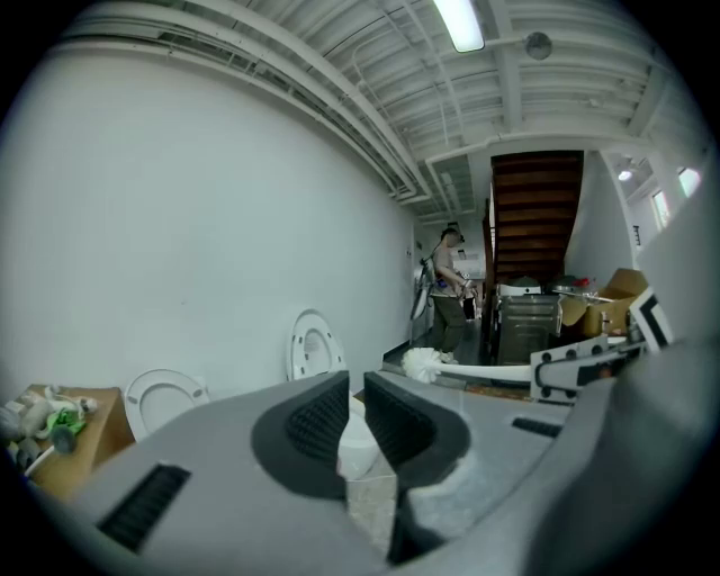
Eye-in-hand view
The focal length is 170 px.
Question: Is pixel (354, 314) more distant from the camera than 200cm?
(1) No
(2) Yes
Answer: (1) No

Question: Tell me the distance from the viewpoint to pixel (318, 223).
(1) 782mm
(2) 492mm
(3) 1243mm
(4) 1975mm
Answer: (3) 1243mm

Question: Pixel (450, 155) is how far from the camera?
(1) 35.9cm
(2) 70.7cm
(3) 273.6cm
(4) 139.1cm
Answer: (4) 139.1cm

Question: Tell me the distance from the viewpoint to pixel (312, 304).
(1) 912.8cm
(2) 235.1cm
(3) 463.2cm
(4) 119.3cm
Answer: (4) 119.3cm

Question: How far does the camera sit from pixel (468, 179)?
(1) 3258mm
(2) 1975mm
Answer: (2) 1975mm

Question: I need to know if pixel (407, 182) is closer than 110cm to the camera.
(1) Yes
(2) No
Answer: (2) No

